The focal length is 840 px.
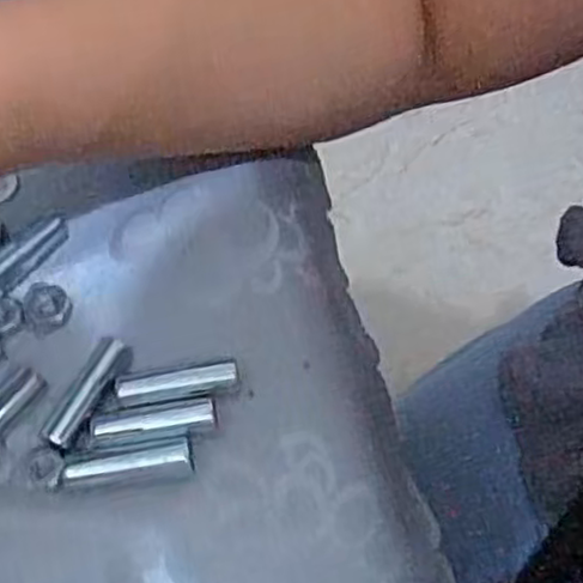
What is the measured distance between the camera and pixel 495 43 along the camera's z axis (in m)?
0.329

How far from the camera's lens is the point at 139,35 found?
0.857 ft

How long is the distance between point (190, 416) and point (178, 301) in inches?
1.77

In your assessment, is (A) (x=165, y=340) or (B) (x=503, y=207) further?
(B) (x=503, y=207)

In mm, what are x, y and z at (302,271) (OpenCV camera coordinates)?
(4, -7, 308)

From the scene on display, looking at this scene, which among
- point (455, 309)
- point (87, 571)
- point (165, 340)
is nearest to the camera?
point (87, 571)

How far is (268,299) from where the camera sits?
0.297m

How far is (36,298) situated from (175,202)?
0.060 meters

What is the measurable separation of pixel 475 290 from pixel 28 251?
93.0 centimetres

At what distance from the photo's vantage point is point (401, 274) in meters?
1.159

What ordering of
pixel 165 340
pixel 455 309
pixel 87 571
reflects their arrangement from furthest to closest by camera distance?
1. pixel 455 309
2. pixel 165 340
3. pixel 87 571

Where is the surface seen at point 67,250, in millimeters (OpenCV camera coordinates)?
(-79, -14, 302)

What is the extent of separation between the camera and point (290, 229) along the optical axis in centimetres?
31.4

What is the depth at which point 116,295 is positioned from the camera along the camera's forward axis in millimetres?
295

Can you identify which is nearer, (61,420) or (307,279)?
(61,420)

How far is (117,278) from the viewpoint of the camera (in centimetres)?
29.8

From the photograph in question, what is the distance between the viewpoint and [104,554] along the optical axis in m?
0.257

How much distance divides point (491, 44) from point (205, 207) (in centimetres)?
12.8

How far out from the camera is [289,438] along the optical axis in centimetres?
27.6

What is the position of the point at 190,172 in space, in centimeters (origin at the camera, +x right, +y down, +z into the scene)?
(-3.7, -4.4, 31.9)

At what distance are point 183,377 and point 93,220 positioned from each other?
7.3 centimetres

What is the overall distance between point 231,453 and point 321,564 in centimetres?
4.6
